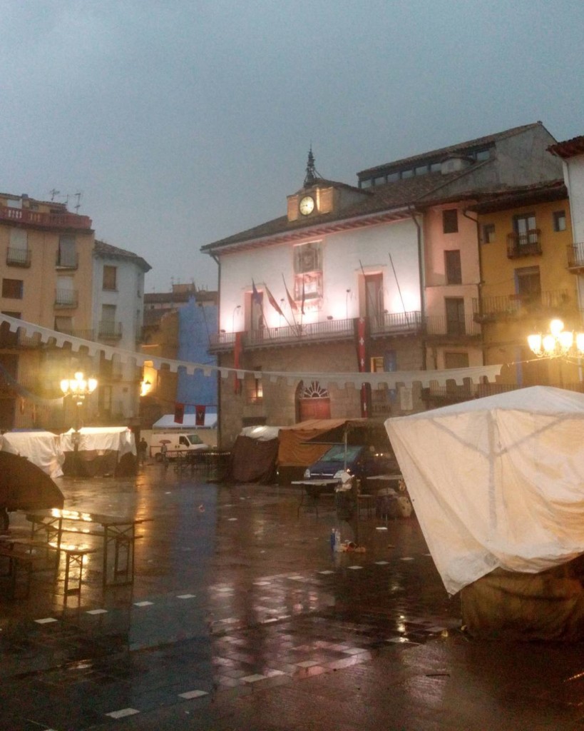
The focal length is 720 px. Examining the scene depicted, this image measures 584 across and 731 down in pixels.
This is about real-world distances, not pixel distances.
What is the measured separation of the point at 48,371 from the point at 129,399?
6919 millimetres

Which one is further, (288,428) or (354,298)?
(354,298)

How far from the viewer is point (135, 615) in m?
7.80

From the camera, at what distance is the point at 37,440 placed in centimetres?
2814

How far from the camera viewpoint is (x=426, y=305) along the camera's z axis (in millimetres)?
33719

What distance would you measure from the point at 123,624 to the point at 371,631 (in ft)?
8.34

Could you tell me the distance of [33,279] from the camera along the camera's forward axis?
46.6 meters

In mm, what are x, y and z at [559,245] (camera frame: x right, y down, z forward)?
(11458, -5148, 30750)

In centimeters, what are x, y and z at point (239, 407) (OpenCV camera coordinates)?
(-288, 231, 3969)

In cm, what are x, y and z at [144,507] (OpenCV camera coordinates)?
(-396, 382, 1927)

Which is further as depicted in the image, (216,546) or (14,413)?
(14,413)

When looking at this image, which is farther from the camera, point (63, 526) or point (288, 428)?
point (288, 428)

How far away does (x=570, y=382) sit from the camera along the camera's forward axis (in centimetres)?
2723

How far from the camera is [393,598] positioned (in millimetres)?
8570

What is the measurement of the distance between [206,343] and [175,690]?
49.2 meters

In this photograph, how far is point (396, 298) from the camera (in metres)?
34.8

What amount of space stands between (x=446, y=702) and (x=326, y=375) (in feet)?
33.9

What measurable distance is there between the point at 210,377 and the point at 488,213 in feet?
86.9

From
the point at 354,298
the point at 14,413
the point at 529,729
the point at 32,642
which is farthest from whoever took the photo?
the point at 14,413

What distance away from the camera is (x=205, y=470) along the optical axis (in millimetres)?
35781

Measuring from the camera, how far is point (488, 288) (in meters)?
32.9

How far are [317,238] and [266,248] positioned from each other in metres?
3.45

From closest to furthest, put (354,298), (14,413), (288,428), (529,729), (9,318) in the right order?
(529,729) < (9,318) < (288,428) < (354,298) < (14,413)
